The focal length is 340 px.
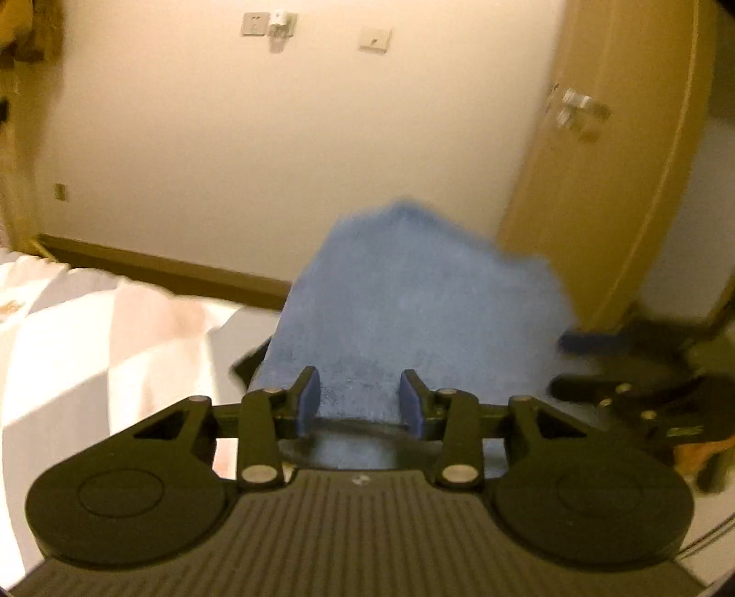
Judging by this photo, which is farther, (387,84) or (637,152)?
(387,84)

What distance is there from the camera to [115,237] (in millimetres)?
1298

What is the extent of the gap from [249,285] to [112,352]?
116.3 centimetres

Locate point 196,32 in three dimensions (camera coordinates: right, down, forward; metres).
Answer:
(-0.569, -0.901, 0.819)

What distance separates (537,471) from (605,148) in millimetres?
1070

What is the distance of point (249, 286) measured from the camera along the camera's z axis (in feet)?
4.66

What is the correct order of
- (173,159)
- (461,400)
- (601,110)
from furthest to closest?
(173,159)
(601,110)
(461,400)

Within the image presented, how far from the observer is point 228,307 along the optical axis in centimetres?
43.9

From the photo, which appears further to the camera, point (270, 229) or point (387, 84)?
point (270, 229)

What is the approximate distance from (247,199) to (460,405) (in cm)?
126.4

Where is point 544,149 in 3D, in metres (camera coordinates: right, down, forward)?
(0.504, -0.404, 0.798)

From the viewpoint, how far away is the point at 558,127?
75.4 cm

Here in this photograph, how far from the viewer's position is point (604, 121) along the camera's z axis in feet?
2.28

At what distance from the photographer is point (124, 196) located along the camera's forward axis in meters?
1.18

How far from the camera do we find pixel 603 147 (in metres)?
0.75

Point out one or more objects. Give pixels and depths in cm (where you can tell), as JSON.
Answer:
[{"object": "blue fleecy cloth", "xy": [414, 294]}, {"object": "wooden door", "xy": [611, 207], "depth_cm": 86.0}]

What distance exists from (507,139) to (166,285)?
1.49m

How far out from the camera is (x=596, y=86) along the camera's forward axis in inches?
25.13
